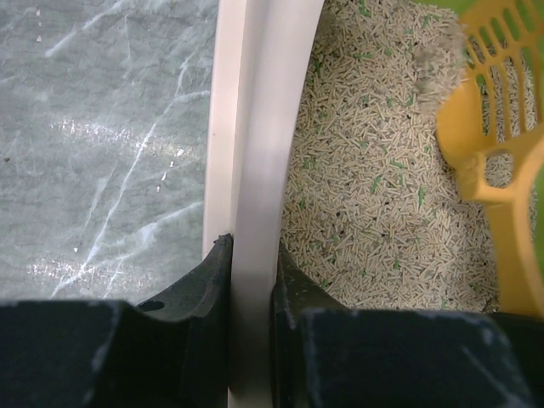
**Question:** Depth check: which is nearer the camera, the point at (278, 26) or the point at (495, 89)? Return JSON.
**Answer:** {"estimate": "point at (278, 26)"}

**Question:** So how far away from us is the point at (444, 226) in this picture? Answer in millimeters. A rough figure will do. Return JSON.
**Answer:** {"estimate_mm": 240}

**Question:** distance from camera to the point at (33, 58)? Answer in millimeters. A rough figure will do. Return JSON.
**Answer:** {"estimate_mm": 209}

